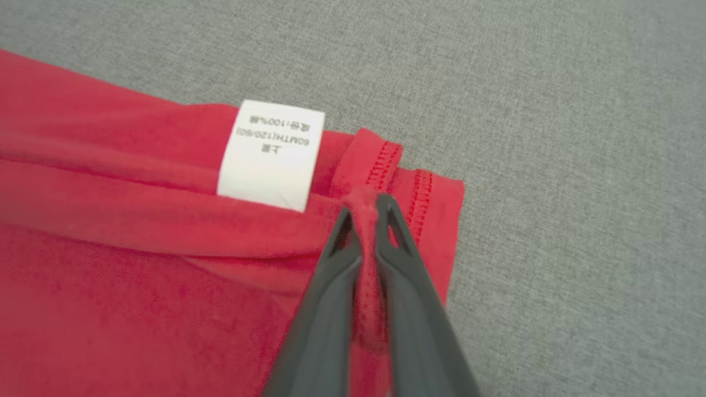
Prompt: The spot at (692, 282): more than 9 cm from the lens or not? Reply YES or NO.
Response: YES

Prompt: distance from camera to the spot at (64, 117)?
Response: 14.7 cm

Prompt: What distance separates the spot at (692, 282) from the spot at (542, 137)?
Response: 8.9 cm

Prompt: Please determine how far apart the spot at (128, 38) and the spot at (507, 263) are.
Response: 21.5 cm

